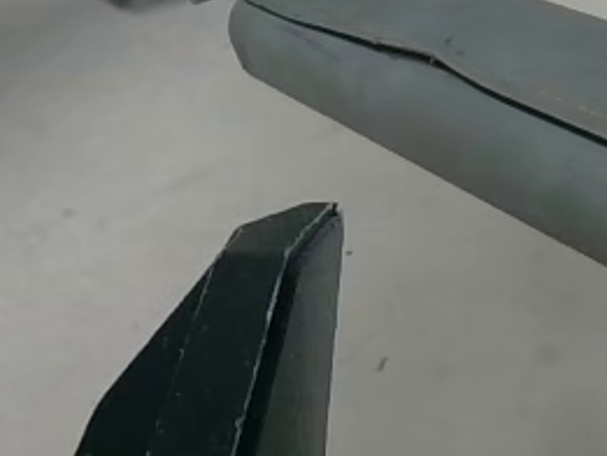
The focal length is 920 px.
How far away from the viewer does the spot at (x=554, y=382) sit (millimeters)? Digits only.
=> 173
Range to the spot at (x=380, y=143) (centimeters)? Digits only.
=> 24.2
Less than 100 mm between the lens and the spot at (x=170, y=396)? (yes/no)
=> yes
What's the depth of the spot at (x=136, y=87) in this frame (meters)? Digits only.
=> 0.291
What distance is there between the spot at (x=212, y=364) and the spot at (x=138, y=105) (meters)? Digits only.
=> 0.220
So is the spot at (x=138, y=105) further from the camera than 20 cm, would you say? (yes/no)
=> yes
